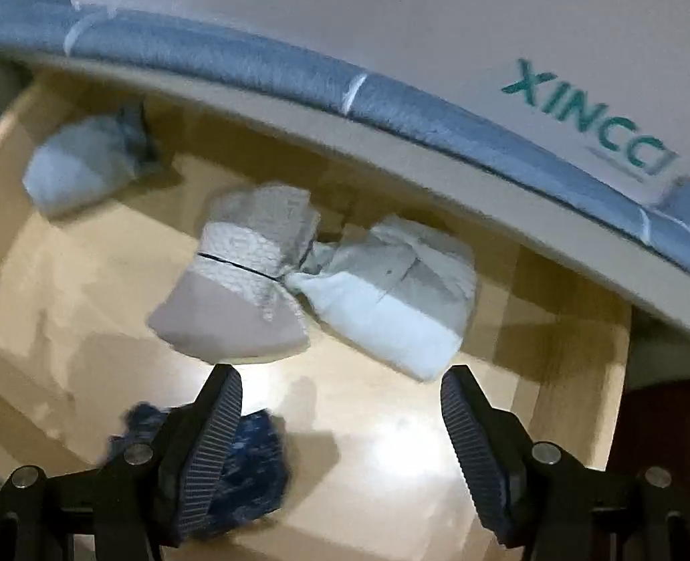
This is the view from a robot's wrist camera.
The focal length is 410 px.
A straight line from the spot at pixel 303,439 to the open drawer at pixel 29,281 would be 8 in long.
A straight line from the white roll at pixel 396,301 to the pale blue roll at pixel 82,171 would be 8 in long.
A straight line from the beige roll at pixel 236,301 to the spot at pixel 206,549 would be 6 in long.
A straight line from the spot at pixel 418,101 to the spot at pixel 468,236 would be 7 in long.
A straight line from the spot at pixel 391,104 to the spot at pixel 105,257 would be 8 in long.
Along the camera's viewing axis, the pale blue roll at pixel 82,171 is 9 in out.
